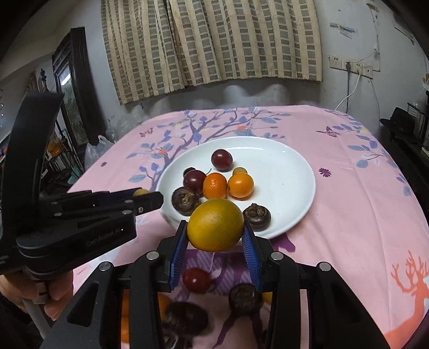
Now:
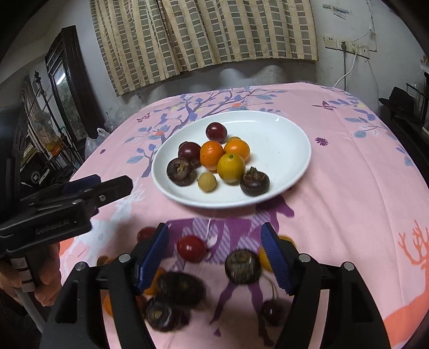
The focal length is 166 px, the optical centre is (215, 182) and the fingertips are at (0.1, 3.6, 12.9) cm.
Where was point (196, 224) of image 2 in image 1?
[200, 256]
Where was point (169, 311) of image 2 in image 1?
[175, 338]
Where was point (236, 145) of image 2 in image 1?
[240, 180]
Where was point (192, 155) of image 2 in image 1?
[197, 185]
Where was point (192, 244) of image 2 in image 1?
[197, 277]
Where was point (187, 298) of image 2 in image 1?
[192, 327]
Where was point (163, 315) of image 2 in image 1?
[170, 341]
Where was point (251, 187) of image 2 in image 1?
[254, 223]
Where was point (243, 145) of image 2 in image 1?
[248, 179]
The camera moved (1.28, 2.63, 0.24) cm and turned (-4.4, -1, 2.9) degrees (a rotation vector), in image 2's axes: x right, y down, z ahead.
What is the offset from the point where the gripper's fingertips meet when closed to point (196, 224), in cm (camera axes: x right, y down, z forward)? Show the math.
Same point in image 1: (200, 256)
Lens distortion: too large to triangulate
Estimated depth ≈ 20.0 cm
Right of the camera ≈ -2.4 cm
Down from the camera ≈ 5.2 cm
From the fingertips = (right, down, depth) - fingertips = (-2.4, 5.2, 20.0) - (0.1, 3.6, 12.9) = (-2.5, 1.6, 7.1) cm
Between the fingers? no
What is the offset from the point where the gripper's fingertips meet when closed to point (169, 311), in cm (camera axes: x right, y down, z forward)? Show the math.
Same point in image 1: (175, 338)
Lens distortion: large, but it has little effect on this depth
Without the rotation = (175, 338) rotated by (4.4, 1, -2.9) degrees = (188, 317)
Shift in x = 188 - 169 = 19 px
Pixels from centre = 188 - 215 = -27 px
Depth = (focal length * move right - pixels from centre * move ahead) / shift = (166 * 1.28 - (-27) * 0.24) / 19 = (212.48 - (-6.48)) / 19 = 218.96 / 19 = 11.5 cm
Right of the camera ≈ -4.3 cm
Down from the camera ≈ 11.9 cm
From the fingertips = (right, down, depth) - fingertips = (-4.3, 11.9, 11.5) - (0.1, 3.6, 12.9) = (-4.4, 8.3, -1.4) cm
Between the fingers? no
